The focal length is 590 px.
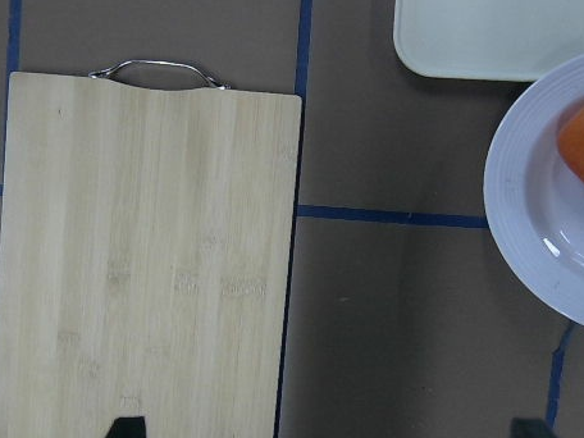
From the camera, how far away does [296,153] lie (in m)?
0.50

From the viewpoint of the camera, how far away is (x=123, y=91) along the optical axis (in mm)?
492

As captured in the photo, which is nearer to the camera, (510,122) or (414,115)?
(510,122)

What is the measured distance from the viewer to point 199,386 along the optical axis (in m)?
0.51

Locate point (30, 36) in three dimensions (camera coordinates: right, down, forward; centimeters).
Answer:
(-21.9, -15.3, 49.2)

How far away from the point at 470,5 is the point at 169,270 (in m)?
0.33

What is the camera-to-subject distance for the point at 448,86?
19.79 inches

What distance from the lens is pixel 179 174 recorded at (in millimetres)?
495

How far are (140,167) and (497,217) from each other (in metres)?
0.29

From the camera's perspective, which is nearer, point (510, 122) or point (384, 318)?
point (510, 122)

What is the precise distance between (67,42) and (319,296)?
301 mm

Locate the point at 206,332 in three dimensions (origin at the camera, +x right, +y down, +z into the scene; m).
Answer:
(-0.072, 0.097, 0.503)

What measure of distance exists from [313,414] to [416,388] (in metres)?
0.09

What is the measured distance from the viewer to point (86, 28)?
1.616 ft

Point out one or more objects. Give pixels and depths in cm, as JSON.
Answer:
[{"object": "bamboo cutting board", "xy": [144, 287], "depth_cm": 49.9}]

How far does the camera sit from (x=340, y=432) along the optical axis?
1.698 feet

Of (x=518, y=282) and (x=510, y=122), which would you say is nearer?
(x=510, y=122)

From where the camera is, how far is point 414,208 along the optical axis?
1.664ft
